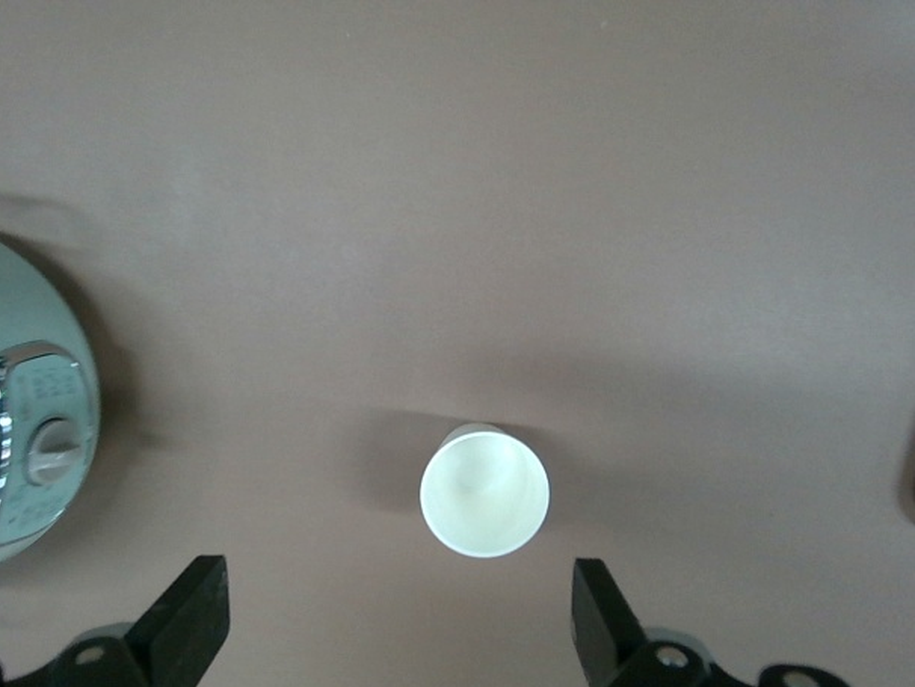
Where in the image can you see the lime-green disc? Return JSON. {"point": null}
